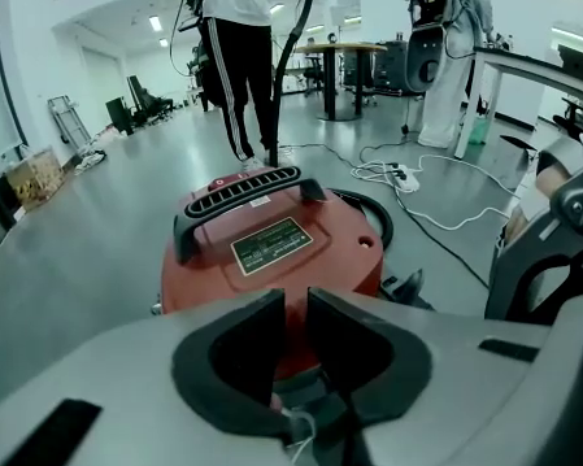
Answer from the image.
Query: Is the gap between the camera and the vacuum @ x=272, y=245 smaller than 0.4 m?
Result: Yep.
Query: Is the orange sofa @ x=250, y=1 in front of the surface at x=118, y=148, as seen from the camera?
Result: I can't tell, because I don't see any orange sofa.
